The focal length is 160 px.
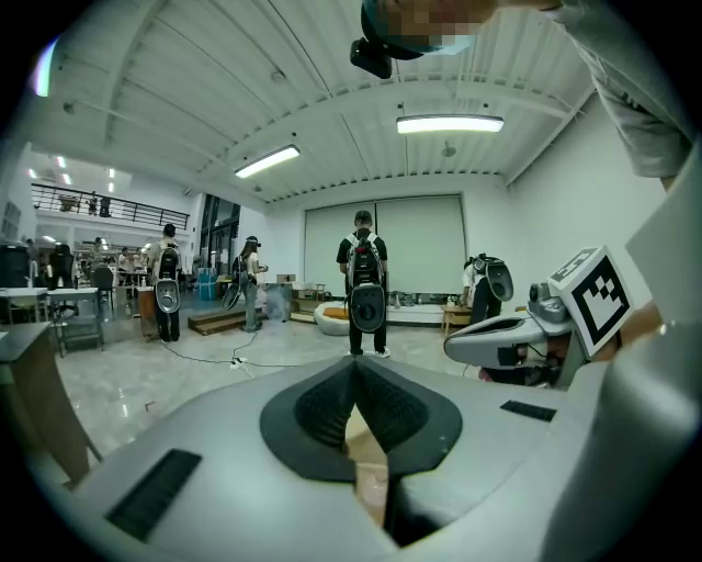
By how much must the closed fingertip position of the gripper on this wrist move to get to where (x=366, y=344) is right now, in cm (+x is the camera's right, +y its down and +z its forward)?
(20.2, 87.8, 211.6)

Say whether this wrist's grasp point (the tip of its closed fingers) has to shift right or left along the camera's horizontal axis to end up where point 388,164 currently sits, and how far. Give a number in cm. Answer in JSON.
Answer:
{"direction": "right", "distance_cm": 67.0}

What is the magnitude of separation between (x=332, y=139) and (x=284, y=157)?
770 millimetres

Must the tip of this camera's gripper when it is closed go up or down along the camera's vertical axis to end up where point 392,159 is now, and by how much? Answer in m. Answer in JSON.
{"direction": "up", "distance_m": 2.148}

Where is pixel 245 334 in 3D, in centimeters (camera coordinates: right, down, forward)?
(-184.5, 97.3, 249.0)

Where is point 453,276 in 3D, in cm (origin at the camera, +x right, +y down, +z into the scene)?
(204.7, -4.0, 302.8)

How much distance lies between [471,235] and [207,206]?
8915mm

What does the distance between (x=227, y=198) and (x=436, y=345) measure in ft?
16.549

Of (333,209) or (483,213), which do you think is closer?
(483,213)

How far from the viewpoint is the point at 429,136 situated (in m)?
1.871

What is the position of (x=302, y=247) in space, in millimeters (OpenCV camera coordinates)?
(-1226, -755, 3945)

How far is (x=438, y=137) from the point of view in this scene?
1.859 m

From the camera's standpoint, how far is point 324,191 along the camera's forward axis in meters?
3.613

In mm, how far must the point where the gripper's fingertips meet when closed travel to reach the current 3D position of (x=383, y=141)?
2929

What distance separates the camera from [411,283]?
3289 mm

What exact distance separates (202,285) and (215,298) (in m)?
0.542

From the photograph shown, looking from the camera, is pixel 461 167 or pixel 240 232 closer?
pixel 461 167

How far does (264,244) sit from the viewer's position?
4.216 metres

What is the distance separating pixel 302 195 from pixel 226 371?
12.809 ft

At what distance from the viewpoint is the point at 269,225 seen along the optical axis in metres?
4.164

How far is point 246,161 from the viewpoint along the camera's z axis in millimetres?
2270

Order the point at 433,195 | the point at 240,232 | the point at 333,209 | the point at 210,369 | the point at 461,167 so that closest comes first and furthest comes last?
1. the point at 210,369
2. the point at 461,167
3. the point at 433,195
4. the point at 333,209
5. the point at 240,232

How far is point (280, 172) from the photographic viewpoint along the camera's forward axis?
281.3 centimetres

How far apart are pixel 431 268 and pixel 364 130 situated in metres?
2.703

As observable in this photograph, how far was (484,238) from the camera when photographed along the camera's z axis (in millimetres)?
2683

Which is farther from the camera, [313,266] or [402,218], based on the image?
[313,266]

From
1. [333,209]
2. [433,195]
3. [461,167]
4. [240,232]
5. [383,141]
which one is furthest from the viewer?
[240,232]
